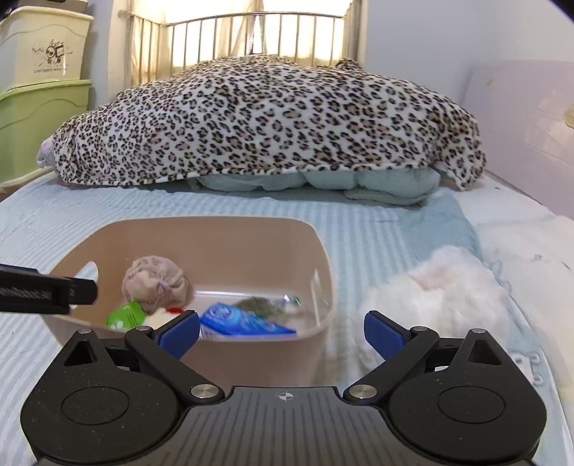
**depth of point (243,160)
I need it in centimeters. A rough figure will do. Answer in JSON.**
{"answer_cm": 63}

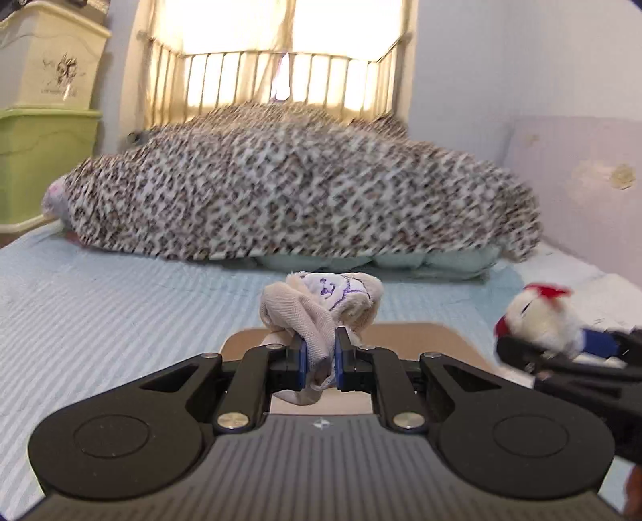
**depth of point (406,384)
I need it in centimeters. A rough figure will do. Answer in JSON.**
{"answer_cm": 7}

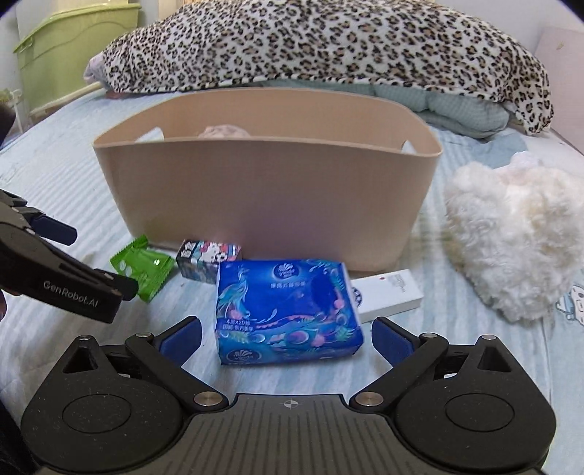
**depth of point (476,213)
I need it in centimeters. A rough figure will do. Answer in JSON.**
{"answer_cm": 19}

